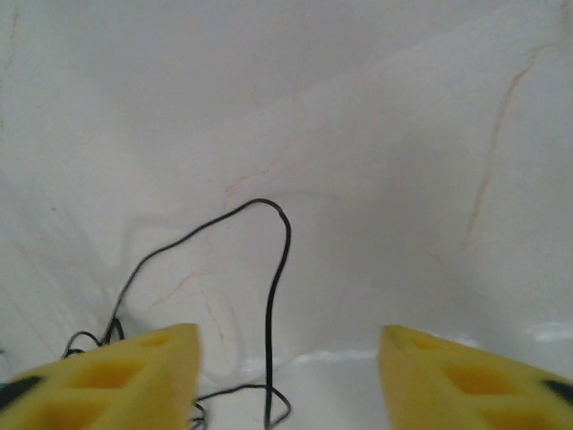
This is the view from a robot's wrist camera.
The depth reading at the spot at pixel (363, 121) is fourteen centimetres.
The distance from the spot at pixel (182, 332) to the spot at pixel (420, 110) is eleven centimetres.
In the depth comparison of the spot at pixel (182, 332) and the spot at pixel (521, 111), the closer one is the spot at pixel (182, 332).
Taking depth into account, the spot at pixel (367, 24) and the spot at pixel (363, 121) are four centimetres apart.
